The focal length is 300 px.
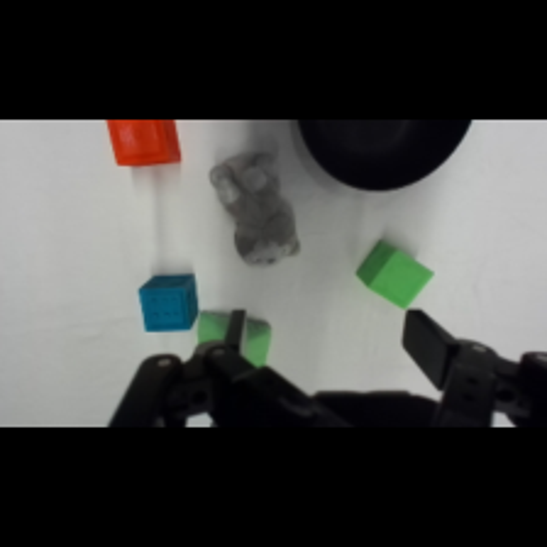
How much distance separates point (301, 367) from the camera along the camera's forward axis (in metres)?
0.43

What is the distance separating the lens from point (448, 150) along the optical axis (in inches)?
11.58

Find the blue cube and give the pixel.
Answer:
(167,301)

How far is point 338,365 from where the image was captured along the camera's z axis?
432mm

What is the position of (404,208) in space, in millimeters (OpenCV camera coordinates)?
(162, -86, 368)

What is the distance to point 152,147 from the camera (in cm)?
29.7

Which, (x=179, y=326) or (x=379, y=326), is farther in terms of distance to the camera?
(x=379, y=326)

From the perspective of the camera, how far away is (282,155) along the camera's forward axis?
348mm

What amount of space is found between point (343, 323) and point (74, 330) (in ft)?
1.23

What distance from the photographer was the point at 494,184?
36.2 cm

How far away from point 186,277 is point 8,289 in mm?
238

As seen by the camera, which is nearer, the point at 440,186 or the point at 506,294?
the point at 440,186

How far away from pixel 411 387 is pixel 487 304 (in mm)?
160

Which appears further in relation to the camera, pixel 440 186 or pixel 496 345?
pixel 496 345

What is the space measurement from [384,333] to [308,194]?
222 mm

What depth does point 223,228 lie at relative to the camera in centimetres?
37.2

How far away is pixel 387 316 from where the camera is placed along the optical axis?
411 millimetres

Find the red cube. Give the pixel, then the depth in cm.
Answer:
[145, 140], 29.5 cm

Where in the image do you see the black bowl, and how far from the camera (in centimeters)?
(384, 150), 34.4 centimeters

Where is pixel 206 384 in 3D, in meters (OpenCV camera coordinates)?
(-0.024, 0.037, 0.102)
